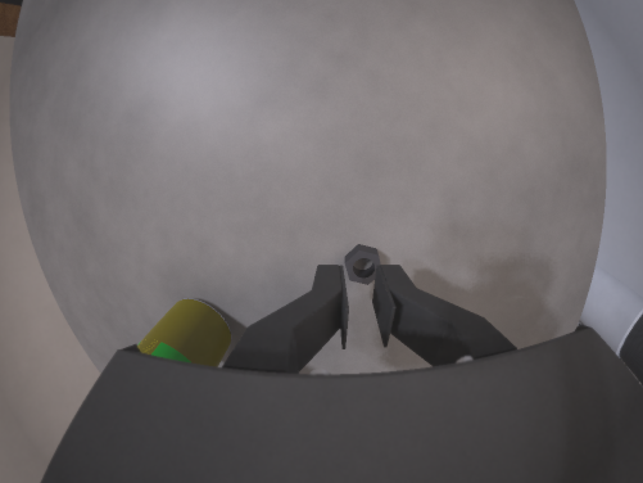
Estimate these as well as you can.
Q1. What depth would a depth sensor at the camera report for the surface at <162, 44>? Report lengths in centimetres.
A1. around 11.1 cm

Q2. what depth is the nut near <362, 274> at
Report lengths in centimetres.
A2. around 14.8 cm

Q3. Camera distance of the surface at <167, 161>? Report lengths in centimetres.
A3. around 13.9 cm

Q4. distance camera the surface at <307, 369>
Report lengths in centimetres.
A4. around 18.8 cm

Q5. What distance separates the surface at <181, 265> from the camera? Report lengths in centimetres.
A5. around 16.4 cm

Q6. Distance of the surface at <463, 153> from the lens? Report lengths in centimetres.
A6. around 12.4 cm

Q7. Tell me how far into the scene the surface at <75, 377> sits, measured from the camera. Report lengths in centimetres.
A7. around 33.3 cm

